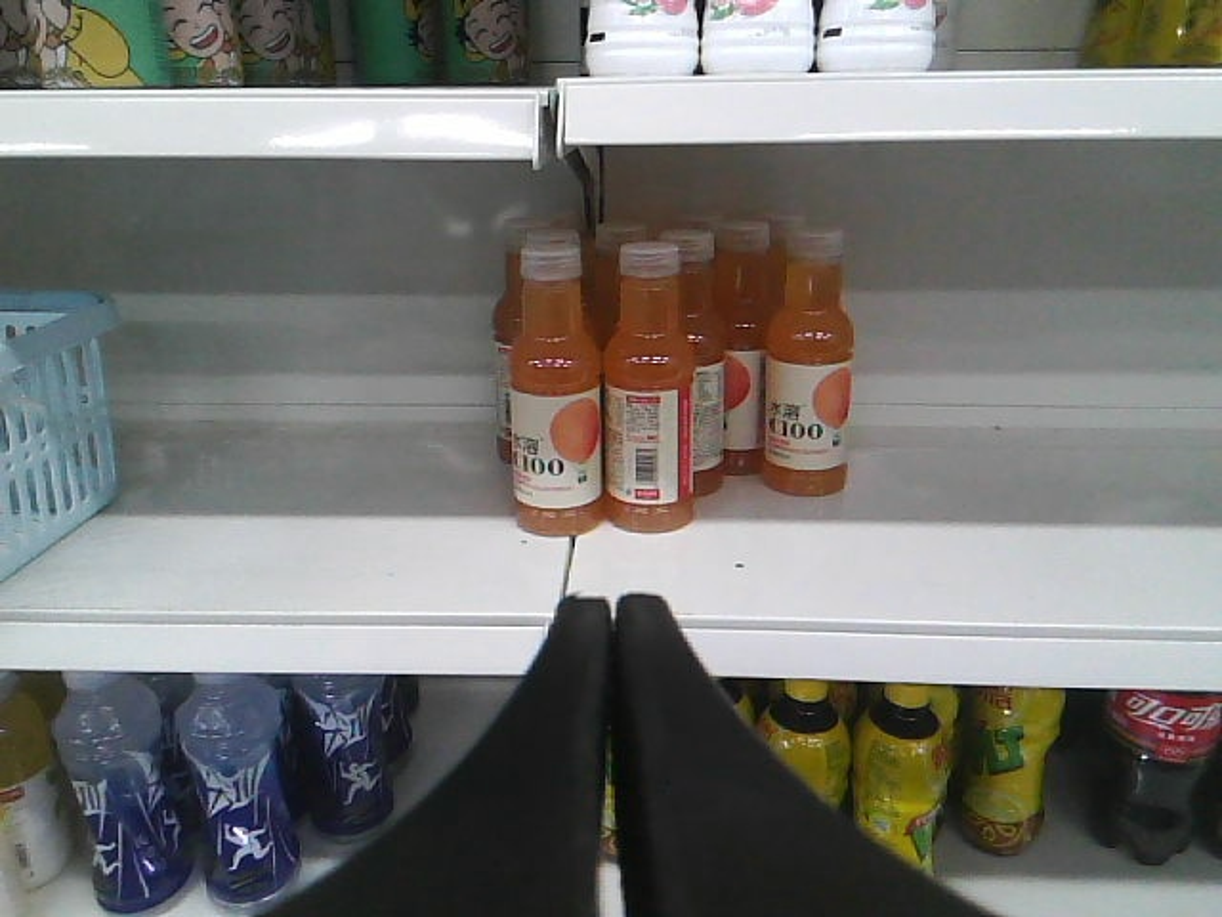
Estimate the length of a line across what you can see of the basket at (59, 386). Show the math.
Real size: about 17.9 cm
Edges: (59, 293), (59, 539)
Size in pixels = 539 - 293 = 246 px
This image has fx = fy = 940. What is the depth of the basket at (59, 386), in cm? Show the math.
Distance from the camera = focal length * real size / size in pixels = 940 * 17.9 / 246 = 68.4 cm
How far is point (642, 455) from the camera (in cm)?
63.9
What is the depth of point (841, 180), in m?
0.796
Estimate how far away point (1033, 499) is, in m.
0.706
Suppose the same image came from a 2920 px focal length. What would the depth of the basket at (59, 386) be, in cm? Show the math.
Distance from the camera = focal length * real size / size in pixels = 2920 * 17.9 / 246 = 212.5 cm
